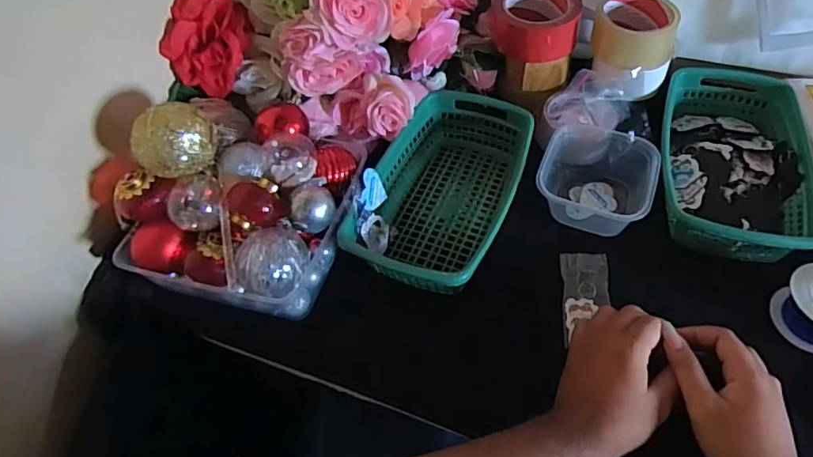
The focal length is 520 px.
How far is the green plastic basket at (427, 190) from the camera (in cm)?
57.7
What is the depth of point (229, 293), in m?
0.45
